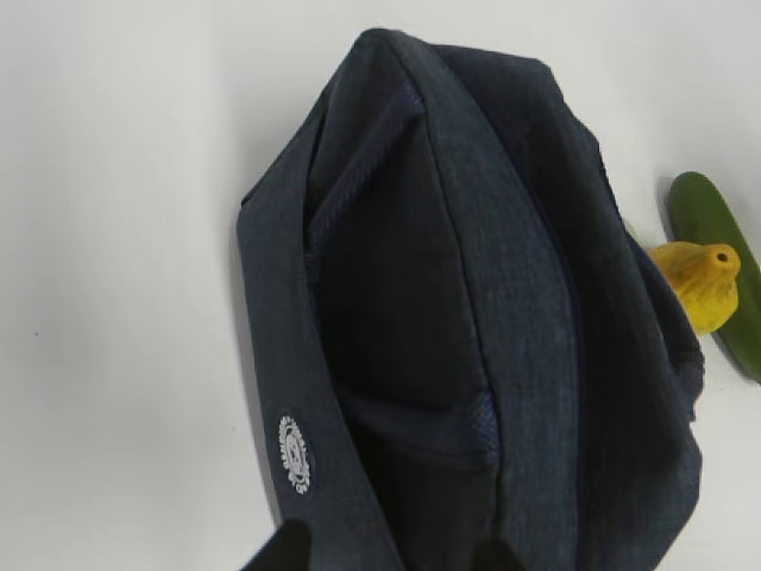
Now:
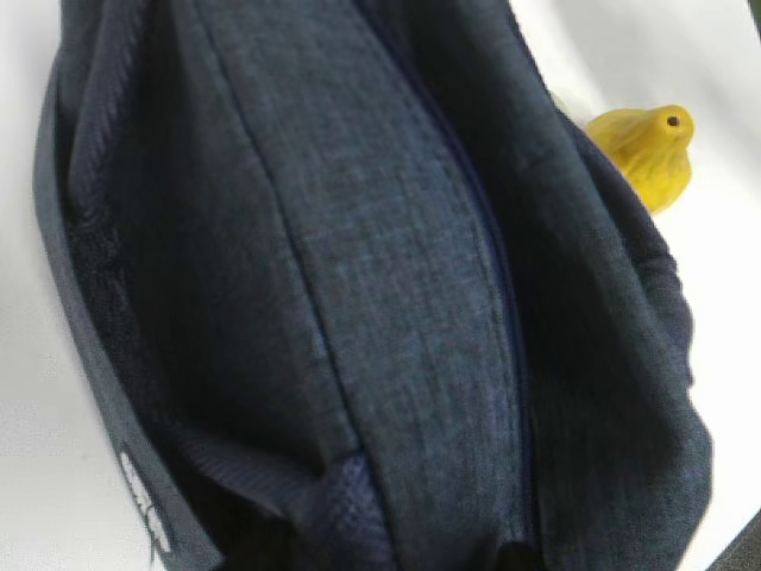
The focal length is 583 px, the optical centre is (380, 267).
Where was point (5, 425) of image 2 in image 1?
[185, 396]
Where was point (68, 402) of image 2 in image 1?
[228, 389]
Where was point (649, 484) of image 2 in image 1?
[657, 483]
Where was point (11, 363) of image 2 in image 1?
[196, 353]
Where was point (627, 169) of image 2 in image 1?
[681, 289]
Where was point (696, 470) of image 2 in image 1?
[690, 477]
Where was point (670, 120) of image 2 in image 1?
[719, 256]
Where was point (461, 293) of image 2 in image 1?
[548, 328]
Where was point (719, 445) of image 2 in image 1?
[745, 549]
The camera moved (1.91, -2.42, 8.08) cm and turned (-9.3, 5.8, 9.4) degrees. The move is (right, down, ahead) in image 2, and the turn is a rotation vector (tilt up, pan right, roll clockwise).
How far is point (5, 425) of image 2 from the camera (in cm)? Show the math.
Match in image 1: (185, 396)
Lens distortion: small
Corrected for the turn = (185, 396) rotated by (9.3, -5.8, -9.4) degrees = (140, 338)
Shift in x = 140 − 5 = 135 px
Pixels from centre = 140 − 380 = -240 px
Depth = (focal length × move right − pixels from centre × move ahead) / shift = (583 × 1.91 − (-240) × 8.08) / 135 = (1113.53 − (-1939.2)) / 135 = 3052.73 / 135 = 22.6 cm
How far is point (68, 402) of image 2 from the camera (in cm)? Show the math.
Match in image 1: (228, 389)
Lens distortion: small
Corrected for the turn = (228, 389) rotated by (9.3, -5.8, -9.4) degrees = (182, 323)
Shift in x = 182 − 68 = 114 px
Pixels from centre = 182 − 380 = -198 px
Depth = (focal length × move right − pixels from centre × move ahead) / shift = (583 × 1.91 − (-198) × 8.08) / 114 = (1113.53 − (-1599.84)) / 114 = 2713.37 / 114 = 23.8 cm
